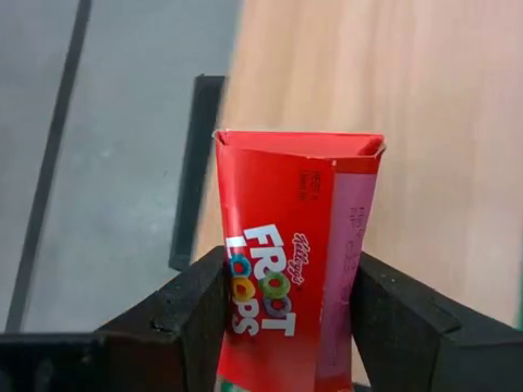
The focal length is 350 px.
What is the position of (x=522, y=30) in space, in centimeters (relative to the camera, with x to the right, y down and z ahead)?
(15.9, -10.0, 21.7)

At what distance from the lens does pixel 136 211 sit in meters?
1.330

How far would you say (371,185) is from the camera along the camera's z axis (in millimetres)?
82

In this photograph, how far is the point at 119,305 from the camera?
1.288 m

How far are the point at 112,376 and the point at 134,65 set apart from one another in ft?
5.195

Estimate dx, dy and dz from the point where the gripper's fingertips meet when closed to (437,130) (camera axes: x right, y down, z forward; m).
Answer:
(0.101, -0.061, 0.110)

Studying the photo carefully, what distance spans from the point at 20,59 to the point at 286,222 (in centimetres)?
197.2

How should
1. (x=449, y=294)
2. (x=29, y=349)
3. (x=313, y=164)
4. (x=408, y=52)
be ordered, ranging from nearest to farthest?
(x=29, y=349) < (x=313, y=164) < (x=449, y=294) < (x=408, y=52)

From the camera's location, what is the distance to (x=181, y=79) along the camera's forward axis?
137.0 cm

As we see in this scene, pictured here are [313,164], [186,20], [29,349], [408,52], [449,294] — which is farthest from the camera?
[186,20]

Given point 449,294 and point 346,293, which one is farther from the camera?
point 449,294

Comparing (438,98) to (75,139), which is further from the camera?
(75,139)

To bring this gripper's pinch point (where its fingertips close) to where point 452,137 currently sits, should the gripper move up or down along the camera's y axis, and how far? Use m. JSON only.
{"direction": "up", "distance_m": 0.056}

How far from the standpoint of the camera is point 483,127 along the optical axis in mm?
214

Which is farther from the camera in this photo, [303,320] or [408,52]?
[408,52]

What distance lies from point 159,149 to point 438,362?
4.495ft

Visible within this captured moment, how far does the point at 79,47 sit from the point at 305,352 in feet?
5.819

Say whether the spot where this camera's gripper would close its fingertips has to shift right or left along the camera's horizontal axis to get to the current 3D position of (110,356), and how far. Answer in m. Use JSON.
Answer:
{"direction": "left", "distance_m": 0.023}

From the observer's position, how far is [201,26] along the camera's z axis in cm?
138.6

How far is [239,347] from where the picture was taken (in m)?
0.091

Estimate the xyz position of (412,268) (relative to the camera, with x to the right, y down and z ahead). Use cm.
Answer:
(9.0, 4.3, 21.1)

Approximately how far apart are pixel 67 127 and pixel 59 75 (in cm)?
25.5

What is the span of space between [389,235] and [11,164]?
1.751m

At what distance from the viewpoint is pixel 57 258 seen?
1.382m

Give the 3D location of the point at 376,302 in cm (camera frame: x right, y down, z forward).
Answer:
(2.6, 2.4, 7.9)

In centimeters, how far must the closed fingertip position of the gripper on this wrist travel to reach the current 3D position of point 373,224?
12.6

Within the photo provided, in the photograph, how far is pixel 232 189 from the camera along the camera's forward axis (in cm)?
8.5
